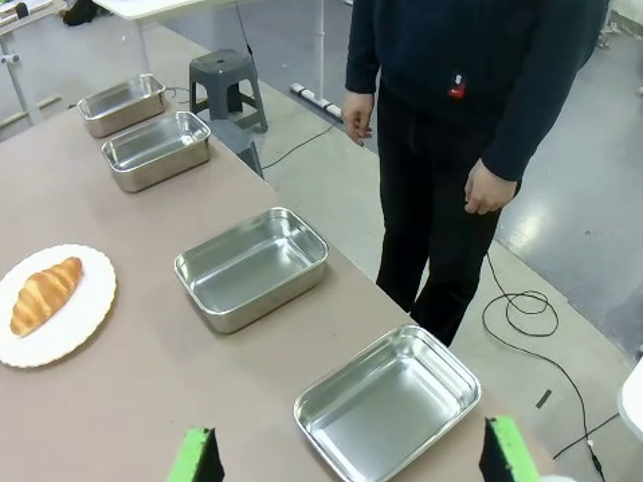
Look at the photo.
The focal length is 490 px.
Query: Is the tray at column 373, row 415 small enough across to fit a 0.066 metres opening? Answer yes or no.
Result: no
